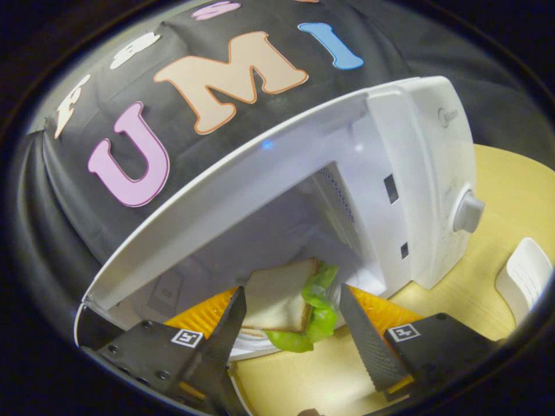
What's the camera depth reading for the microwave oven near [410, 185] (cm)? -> 10.0 cm
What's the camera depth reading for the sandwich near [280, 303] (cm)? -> 18.8 cm
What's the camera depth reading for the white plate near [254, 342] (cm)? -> 18.1 cm
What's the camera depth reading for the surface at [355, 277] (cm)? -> 20.9 cm
